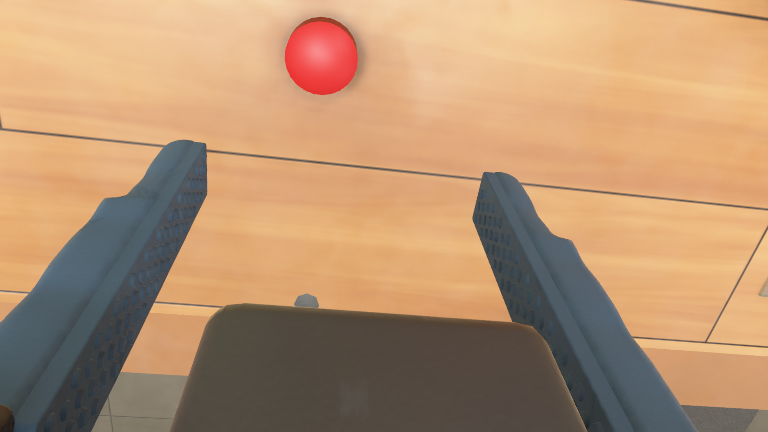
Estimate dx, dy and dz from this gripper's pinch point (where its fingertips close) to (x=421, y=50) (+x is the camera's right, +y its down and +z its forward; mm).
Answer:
(33, -85, 153)

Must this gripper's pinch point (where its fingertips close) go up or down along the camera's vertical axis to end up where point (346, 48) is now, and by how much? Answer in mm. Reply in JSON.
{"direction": "up", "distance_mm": 80}

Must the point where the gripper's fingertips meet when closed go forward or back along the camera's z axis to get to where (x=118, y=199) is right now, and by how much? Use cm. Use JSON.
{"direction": "back", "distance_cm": 4.4}

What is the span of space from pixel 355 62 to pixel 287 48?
37 mm

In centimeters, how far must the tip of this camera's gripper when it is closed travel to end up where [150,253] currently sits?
6.8

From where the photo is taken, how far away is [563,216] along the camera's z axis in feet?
1.248

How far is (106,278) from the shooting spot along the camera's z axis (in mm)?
100

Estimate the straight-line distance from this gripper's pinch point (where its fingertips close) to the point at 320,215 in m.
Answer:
0.204

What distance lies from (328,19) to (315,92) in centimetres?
4.0

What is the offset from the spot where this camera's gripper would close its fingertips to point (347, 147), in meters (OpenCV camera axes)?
(-0.011, -0.032, 0.179)

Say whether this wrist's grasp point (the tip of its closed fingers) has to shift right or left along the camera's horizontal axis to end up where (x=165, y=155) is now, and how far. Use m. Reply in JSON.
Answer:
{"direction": "left", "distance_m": 0.046}

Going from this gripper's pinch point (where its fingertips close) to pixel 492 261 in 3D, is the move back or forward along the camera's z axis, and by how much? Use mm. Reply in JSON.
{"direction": "back", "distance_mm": 19}

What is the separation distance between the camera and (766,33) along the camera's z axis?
327 mm

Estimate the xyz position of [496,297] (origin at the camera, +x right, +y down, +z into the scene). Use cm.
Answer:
(8.3, 6.0, 41.1)

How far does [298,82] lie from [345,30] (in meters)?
0.038

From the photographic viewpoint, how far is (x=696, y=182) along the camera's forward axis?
14.70 inches

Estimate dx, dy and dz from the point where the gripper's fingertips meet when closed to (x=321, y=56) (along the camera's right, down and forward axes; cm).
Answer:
(-2.2, -7.5, 13.1)

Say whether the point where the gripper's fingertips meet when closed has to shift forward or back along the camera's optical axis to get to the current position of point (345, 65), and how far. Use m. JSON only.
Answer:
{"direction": "forward", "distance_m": 0.135}

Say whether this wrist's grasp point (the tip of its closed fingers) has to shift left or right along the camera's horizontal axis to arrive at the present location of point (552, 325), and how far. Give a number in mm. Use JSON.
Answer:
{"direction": "right", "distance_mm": 45}

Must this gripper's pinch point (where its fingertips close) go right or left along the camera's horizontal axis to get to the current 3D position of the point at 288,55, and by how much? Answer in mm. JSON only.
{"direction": "left", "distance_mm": 40}
